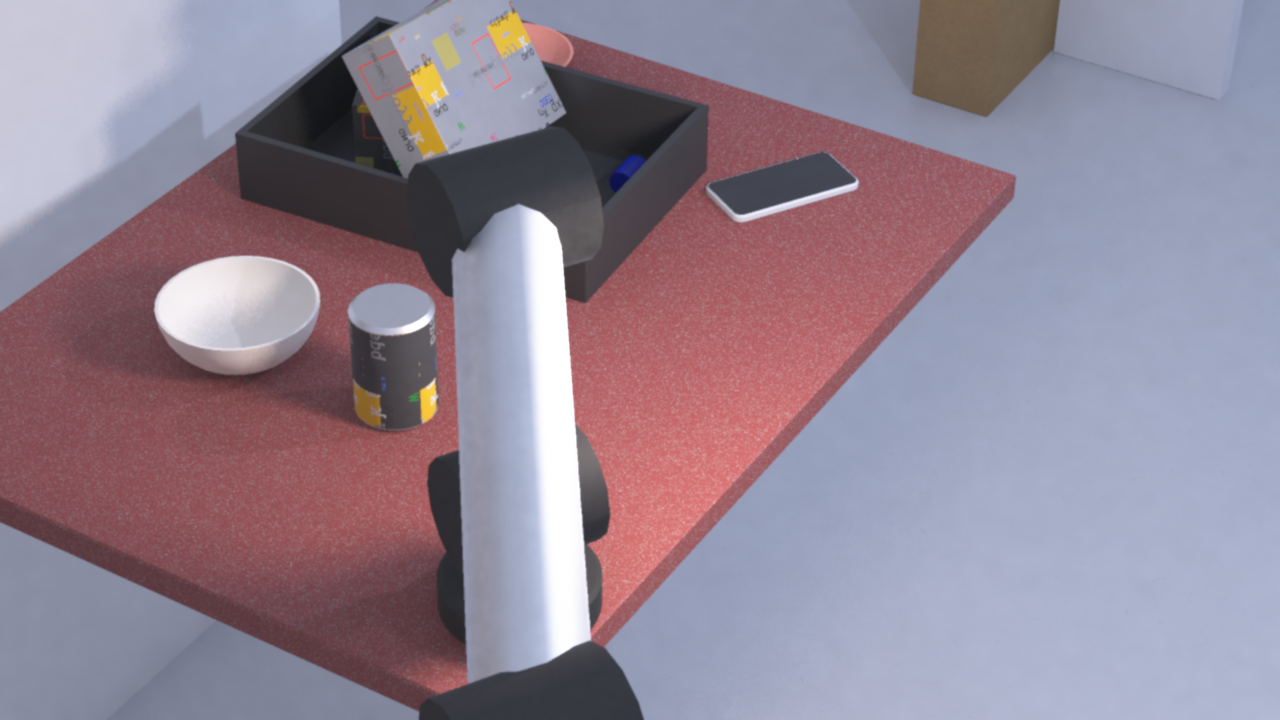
Looking at this photo, what's the depth of the surface at (506, 669)?
A. 5 feet B. 3 feet
A
Check: the bowl at (238, 313) nearer than 4 feet to camera?
A. Yes B. No
B
How far does the box at (453, 80) sit from the bowl at (238, 313)? In feet, please.
1 foot
Is the box at (453, 80) out past 11 feet from the camera?
A. Yes B. No
B
